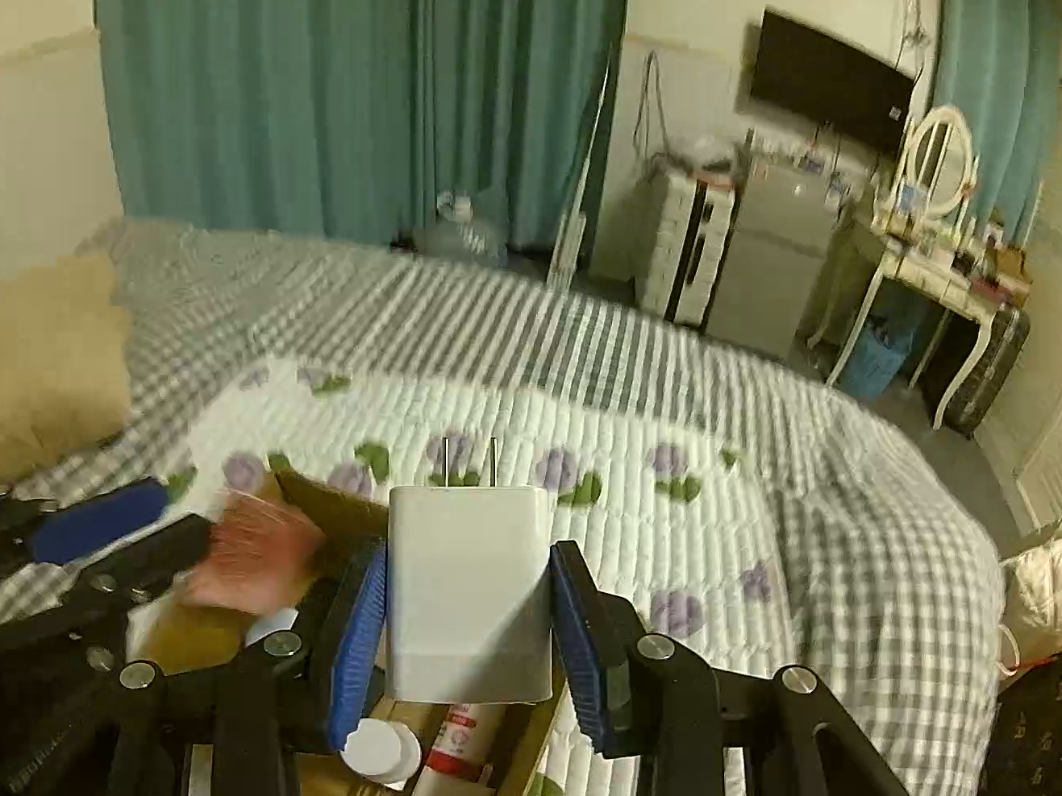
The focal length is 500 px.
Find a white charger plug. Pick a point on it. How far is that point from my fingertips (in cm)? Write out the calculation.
Where the fingertips would meet: at (472, 558), depth ~ 12.9 cm
White charger plug: at (467, 551), depth ~ 11.0 cm
Forward = object depth - fingertip depth = 11.0 - 12.9 = -1.9 cm
Right of the fingertips ~ -0.1 cm
Down from the fingertips ~ -0.7 cm
Total distance = sqrt(forward**2 + right**2 + down**2) = sqrt((-1.9)**2 + (-0.1)**2 + (-0.7)**2) = 2.0 cm
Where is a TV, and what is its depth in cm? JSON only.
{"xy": [807, 71], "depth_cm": 127.6}
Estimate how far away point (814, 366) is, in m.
1.870
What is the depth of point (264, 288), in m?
0.616
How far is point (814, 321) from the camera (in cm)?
190.3
